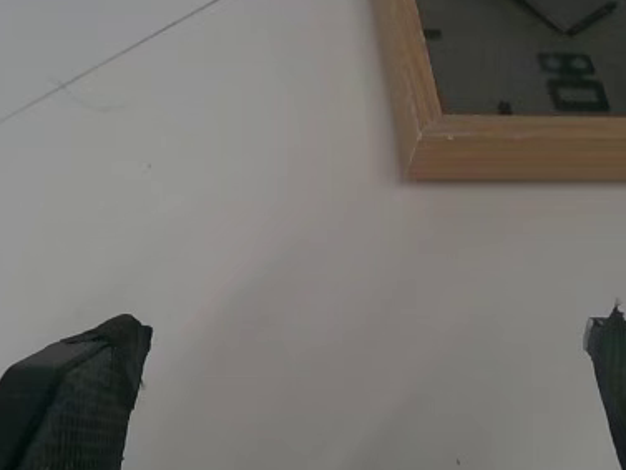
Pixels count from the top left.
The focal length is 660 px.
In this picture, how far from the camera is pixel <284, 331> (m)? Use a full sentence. In this image, the depth of pixel <284, 331> is roughly 0.178 metres.
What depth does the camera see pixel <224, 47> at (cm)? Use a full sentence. The z-distance from the camera to pixel <224, 47> is 23.8 centimetres.
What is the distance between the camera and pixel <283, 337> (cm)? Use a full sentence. Pixel <283, 337> is at a depth of 17.7 centimetres.
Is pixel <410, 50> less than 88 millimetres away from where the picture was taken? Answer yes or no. no
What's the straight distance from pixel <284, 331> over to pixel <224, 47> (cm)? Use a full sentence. Measured point to point, pixel <284, 331> and pixel <224, 47> are 11.3 centimetres apart.
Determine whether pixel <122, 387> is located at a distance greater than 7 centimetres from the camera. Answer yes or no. yes
